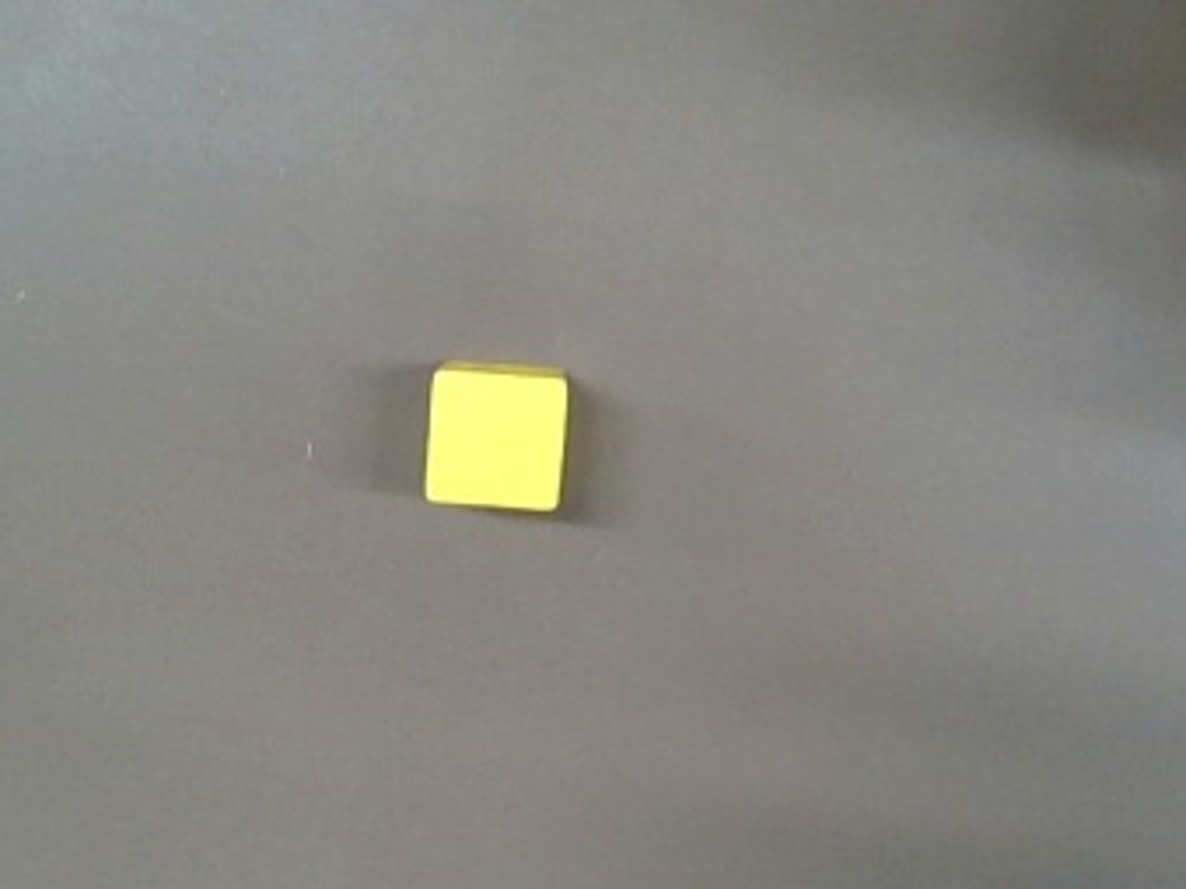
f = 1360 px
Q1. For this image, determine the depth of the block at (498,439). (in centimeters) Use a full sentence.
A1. Relative to the camera, the block at (498,439) sits at a depth of 49.6 cm.

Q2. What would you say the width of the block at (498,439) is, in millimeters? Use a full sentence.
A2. The block at (498,439) is approximately 51 mm in width.

